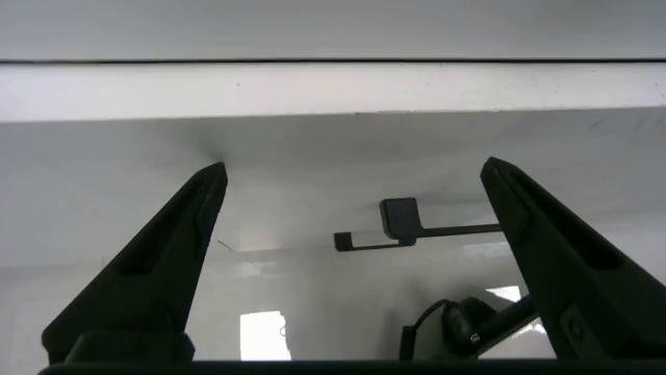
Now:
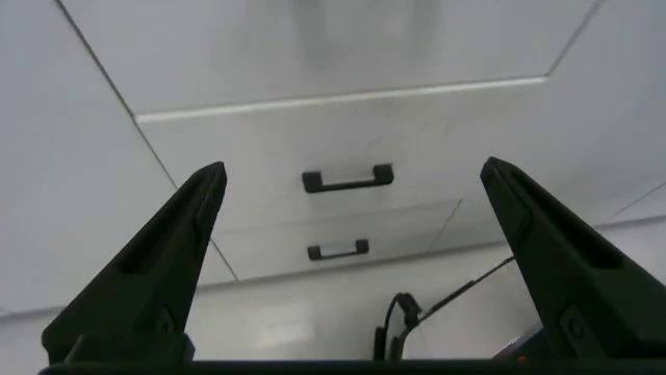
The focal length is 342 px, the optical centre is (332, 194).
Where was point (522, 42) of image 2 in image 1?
out of view
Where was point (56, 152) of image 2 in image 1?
out of view
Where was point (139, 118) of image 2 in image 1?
out of view
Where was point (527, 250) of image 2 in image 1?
on the gripper
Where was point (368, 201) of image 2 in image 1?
[452, 216]
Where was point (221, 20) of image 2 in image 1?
out of view
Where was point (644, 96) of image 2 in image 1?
out of view
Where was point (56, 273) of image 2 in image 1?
out of view
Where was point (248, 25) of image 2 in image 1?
out of view
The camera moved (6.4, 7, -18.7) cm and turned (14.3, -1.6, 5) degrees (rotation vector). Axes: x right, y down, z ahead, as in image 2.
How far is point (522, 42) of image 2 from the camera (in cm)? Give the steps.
Same point in image 1: out of view, so can't triangulate
Estimated depth ≈ 29.6 cm
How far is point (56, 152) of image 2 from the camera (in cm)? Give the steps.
Same point in image 1: out of view, so can't triangulate
Estimated depth ≈ 28.9 cm
